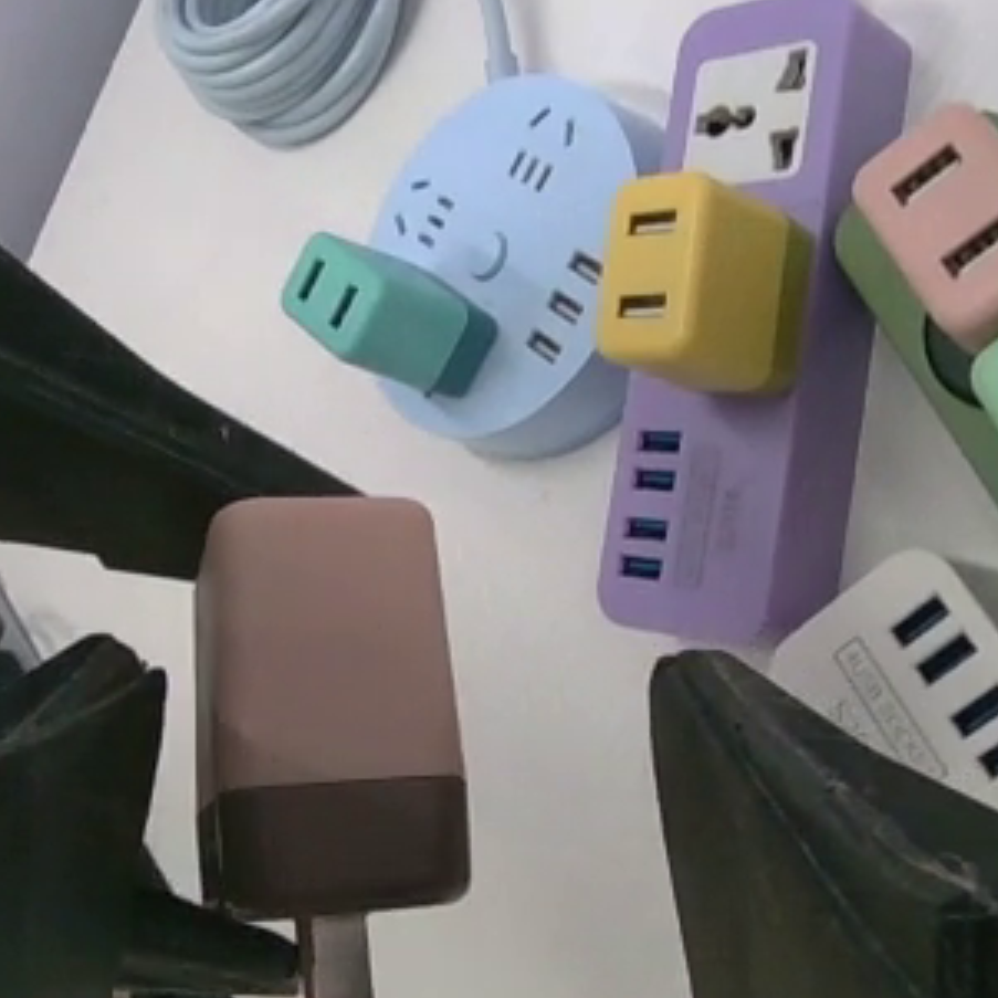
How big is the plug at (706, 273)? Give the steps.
True span ≈ 4.2 cm
Opposite edges: (692, 385), (719, 182)
Span in the image = √((719 - 692)² + (385 - 182)²) = 205 px
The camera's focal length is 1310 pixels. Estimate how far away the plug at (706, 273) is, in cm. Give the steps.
Depth = focal length · true span / span in the image = 1310 · 4.2 / 205 = 26.8 cm
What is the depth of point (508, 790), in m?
0.372
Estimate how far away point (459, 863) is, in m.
0.134
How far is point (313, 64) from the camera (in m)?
0.460
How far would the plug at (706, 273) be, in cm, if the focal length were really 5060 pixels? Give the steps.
Depth = focal length · true span / span in the image = 5060 · 4.2 / 205 = 103.7 cm
